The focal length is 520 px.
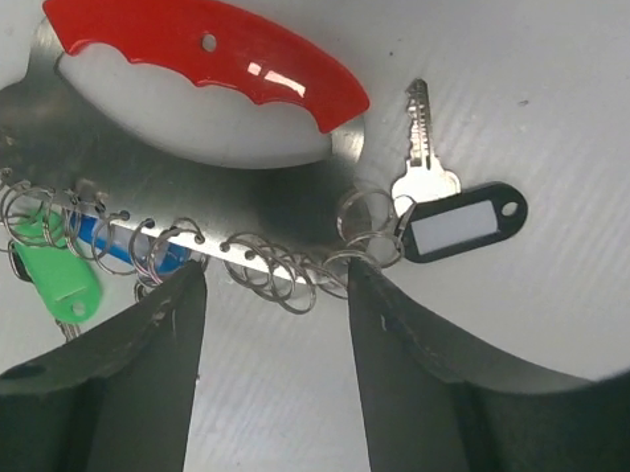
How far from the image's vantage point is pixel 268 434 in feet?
0.74

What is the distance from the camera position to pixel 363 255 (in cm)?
19.6

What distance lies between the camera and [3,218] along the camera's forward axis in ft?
0.64

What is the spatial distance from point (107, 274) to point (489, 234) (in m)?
0.15

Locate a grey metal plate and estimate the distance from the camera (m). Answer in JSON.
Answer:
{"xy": [254, 198], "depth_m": 0.192}

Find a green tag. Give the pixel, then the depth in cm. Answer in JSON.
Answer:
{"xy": [65, 276], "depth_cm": 20.0}

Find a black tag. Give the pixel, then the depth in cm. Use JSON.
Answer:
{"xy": [463, 222], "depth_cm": 19.2}

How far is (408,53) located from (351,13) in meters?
0.02

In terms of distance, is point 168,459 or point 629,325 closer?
point 168,459

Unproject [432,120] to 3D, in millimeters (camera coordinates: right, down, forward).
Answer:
(41, -40, 182)

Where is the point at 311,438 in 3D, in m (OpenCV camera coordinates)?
(-0.002, 0.087, 0.227)

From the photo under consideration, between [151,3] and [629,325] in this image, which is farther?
[629,325]

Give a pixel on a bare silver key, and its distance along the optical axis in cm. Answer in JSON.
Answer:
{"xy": [425, 152], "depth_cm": 18.6}

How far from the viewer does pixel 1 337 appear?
0.21 metres

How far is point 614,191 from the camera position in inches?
7.43

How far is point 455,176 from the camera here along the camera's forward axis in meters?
0.19

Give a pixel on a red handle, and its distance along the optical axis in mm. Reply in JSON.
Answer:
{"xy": [207, 39], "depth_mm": 173}

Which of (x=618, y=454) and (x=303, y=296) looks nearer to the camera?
(x=618, y=454)

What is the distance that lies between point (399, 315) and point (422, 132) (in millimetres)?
98

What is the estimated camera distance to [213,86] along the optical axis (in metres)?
0.18

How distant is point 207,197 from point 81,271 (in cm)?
6.0

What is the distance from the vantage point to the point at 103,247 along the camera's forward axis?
7.80 inches
